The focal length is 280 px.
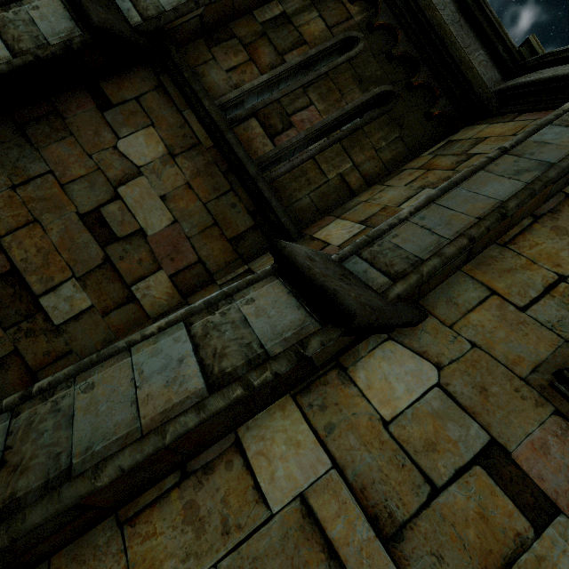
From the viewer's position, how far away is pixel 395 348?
2.15m

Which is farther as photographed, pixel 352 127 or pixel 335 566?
pixel 352 127

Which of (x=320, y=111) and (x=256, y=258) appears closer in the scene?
(x=256, y=258)

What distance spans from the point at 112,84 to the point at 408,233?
413 centimetres

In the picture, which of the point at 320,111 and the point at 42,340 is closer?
the point at 42,340

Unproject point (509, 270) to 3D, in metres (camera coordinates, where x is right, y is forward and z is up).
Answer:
(1.82, 2.30, 0.11)

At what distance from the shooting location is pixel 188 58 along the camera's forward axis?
3965 mm

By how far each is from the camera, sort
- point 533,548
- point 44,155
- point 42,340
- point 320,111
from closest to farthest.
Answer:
point 533,548 → point 42,340 → point 44,155 → point 320,111

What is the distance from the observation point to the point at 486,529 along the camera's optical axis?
1518 millimetres

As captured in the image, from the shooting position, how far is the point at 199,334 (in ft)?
6.48

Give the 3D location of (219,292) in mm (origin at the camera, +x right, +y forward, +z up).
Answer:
(-506, 2203, -65)

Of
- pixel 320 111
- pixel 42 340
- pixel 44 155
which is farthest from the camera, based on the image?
pixel 320 111

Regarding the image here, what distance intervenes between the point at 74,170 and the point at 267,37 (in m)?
3.25

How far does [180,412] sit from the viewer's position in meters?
1.56

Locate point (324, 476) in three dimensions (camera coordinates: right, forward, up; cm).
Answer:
(24, 175, -118)

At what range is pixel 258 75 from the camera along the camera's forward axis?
407 cm

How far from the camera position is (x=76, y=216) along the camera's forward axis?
3.41m

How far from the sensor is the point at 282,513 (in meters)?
1.68

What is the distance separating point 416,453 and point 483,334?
0.99m

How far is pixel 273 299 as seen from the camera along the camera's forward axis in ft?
6.81

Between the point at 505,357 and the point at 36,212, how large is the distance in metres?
4.83

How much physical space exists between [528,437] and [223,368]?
1873 millimetres

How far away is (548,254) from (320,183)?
106 inches
